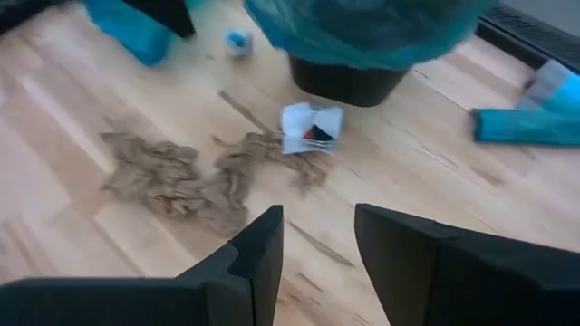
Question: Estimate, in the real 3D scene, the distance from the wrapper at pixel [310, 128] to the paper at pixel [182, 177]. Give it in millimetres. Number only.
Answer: 169

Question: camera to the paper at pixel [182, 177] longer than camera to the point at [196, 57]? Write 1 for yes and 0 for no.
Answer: 0

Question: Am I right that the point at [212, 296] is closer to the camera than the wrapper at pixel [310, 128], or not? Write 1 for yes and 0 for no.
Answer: 1

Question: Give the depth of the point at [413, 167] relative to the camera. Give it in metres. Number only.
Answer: 0.382

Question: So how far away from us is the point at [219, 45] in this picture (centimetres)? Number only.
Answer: 45.3

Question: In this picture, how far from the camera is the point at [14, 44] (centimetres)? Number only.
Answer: 44.8

